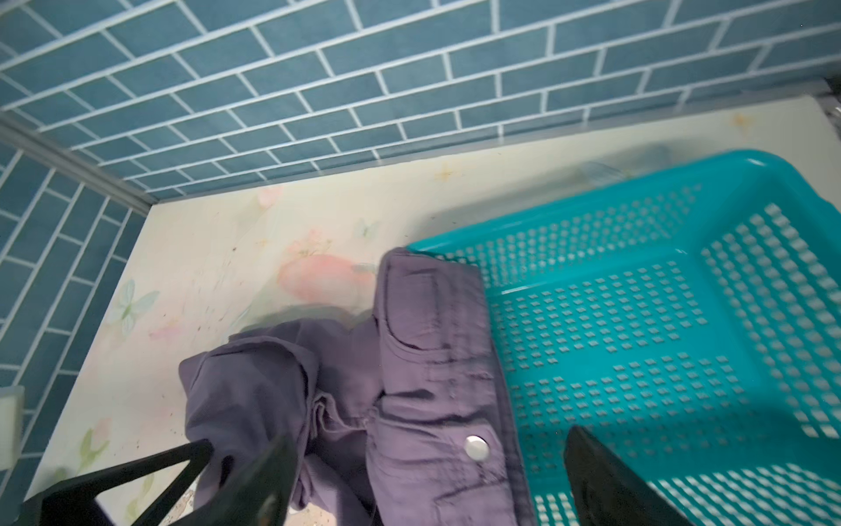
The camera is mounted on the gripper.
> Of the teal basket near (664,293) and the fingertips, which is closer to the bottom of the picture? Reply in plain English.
The fingertips are closer to the bottom edge than the teal basket near (664,293).
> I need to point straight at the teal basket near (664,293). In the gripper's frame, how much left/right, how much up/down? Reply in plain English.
Go 263 mm to the right and 76 mm down.
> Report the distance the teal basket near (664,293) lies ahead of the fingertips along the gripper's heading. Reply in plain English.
It's 215 mm.
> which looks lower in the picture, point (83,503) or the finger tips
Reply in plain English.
Point (83,503) is lower in the picture.
